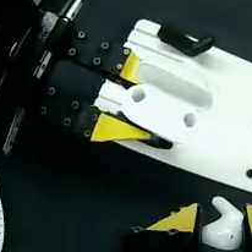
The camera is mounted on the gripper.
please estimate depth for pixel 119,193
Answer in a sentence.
Seen from the camera, pixel 119,193 lies at a depth of 29.1 cm.

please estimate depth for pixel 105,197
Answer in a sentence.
Seen from the camera, pixel 105,197 lies at a depth of 29.2 cm.

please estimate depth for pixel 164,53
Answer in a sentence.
Seen from the camera, pixel 164,53 lies at a depth of 31.3 cm.

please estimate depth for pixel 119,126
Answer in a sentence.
Seen from the camera, pixel 119,126 lies at a depth of 16.3 cm.

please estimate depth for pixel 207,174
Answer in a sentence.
Seen from the camera, pixel 207,174 lies at a depth of 27.8 cm.

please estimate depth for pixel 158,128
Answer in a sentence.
Seen from the camera, pixel 158,128 lies at a depth of 15.2 cm.

